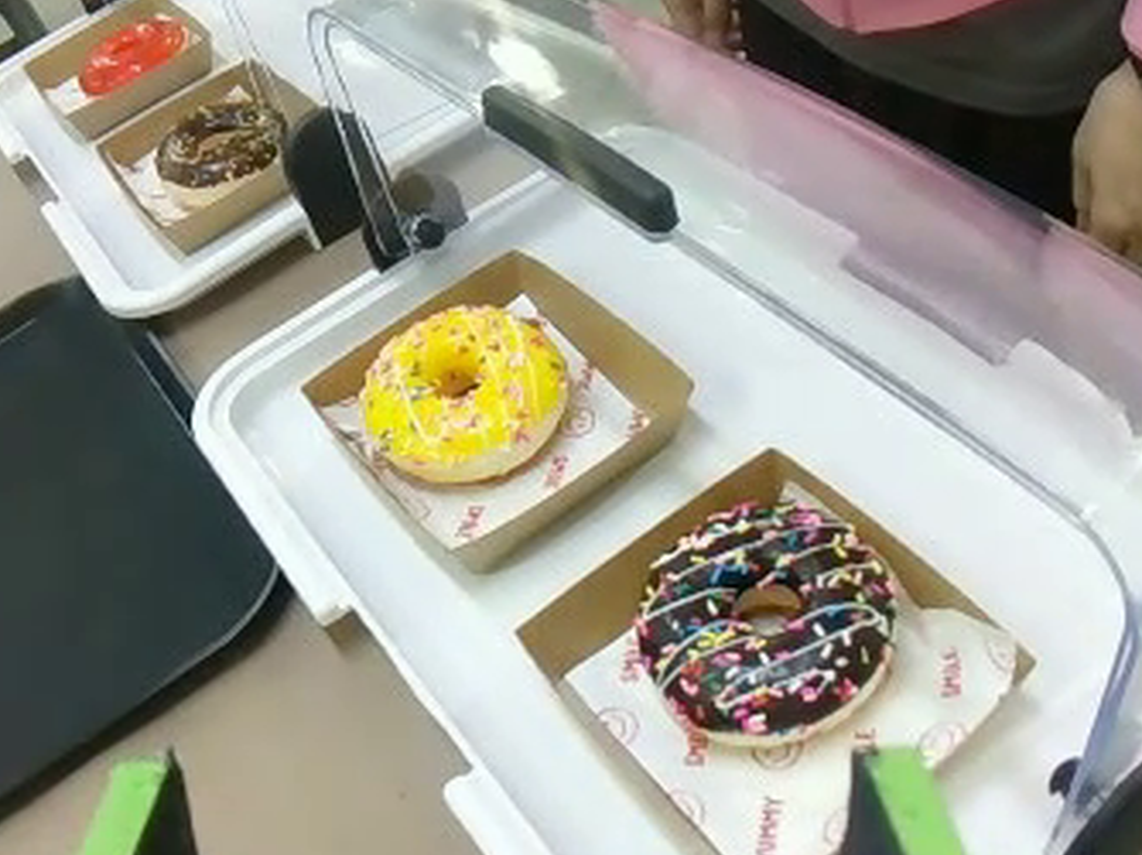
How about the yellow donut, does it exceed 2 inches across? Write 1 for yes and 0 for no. 1
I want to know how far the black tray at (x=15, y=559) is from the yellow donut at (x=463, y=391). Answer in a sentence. A string stretched from the black tray at (x=15, y=559) to the yellow donut at (x=463, y=391) would measure 9.9 inches.
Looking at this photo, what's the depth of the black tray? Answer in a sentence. The estimated depth of the black tray from the camera is 23.9 inches.
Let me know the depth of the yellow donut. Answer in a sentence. Along the camera's viewing axis, the yellow donut is 22.2 inches out.
